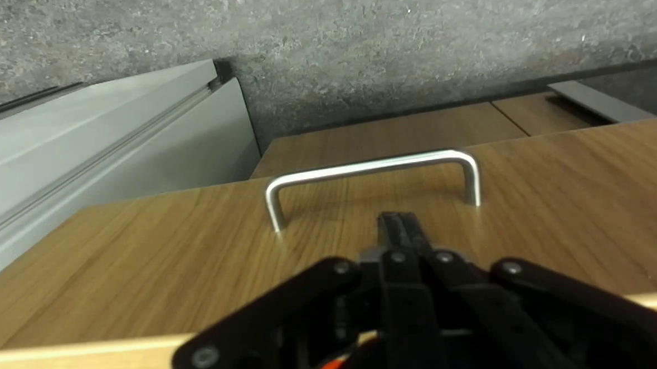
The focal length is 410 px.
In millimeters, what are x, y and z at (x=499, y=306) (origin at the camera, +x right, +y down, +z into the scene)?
(40, 29, 96)

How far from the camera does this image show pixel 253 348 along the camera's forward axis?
0.089 meters

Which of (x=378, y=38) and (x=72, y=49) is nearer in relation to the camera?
(x=378, y=38)

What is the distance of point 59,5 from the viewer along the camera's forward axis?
3.117 ft

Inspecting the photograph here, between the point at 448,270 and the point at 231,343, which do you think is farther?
the point at 448,270

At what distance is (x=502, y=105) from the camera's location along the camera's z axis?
0.788m

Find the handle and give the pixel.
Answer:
[371,167]

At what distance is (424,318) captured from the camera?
9.2cm

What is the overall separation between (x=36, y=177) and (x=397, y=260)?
1.241ft

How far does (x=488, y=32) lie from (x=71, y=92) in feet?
2.810

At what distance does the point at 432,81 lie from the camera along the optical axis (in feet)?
3.042

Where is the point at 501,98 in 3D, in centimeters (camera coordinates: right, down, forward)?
(38.8, -19.4, 92.9)

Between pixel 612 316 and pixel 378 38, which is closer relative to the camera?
pixel 612 316

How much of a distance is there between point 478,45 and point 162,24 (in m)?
0.713

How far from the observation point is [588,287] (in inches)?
4.40

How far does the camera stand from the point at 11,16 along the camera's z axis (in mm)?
973

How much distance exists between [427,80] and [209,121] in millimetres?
489

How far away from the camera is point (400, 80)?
36.79 inches
